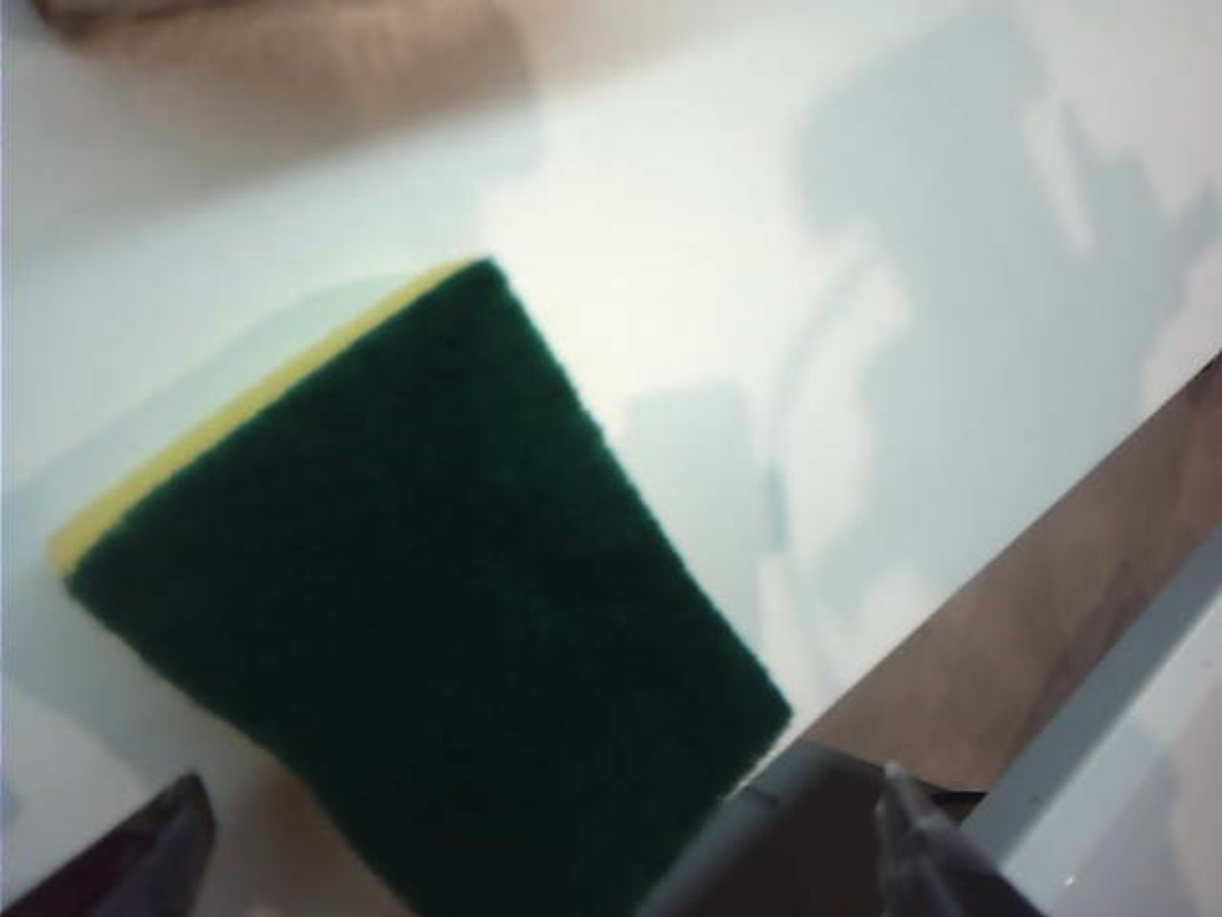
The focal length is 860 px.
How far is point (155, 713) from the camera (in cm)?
13.4
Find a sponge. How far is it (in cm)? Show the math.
Location: (401, 564)
Opposite edges: (280, 757), (647, 513)
Span in the image = √((647 - 280)² + (757 - 513)²) = 441 px
True span ≈ 6.6 cm
Depth = focal length × true span / span in the image = 860 × 6.6 / 441 = 12.9 cm
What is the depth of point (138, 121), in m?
0.128
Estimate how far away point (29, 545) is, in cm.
12.4
